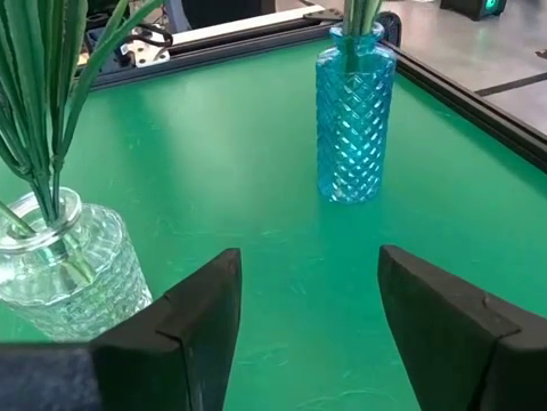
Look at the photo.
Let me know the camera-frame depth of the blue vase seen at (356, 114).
25.7 centimeters
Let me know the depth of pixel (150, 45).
55.6 centimeters
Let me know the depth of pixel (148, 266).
28.1 centimeters
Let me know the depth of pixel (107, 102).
49.5 centimeters
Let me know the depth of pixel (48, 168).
15.9 centimeters
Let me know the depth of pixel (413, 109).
40.8 centimeters
